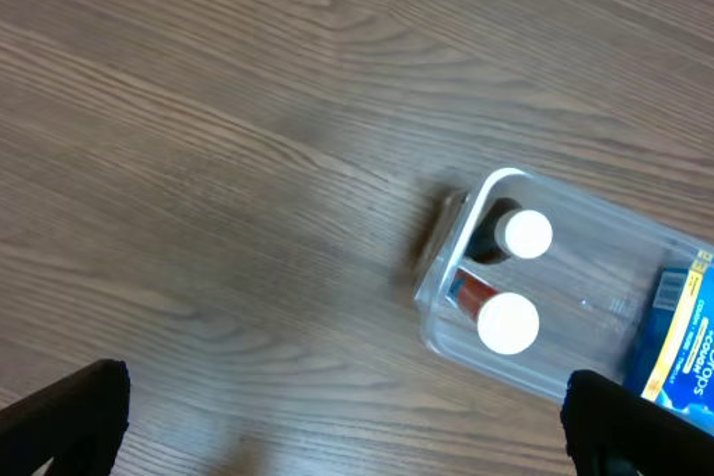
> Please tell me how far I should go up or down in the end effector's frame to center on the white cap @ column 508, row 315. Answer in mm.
down by 83 mm
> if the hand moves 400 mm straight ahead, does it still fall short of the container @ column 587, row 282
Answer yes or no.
no
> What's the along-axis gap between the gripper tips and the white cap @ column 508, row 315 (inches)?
5.2 in
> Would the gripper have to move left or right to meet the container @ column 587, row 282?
right
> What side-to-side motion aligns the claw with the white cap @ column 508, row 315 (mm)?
right by 91 mm
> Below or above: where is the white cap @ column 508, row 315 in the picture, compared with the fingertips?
above
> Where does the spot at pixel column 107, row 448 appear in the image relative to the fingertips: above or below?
below
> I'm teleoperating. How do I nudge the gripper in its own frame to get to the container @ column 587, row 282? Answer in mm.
right by 214 mm / down by 149 mm / forward by 267 mm
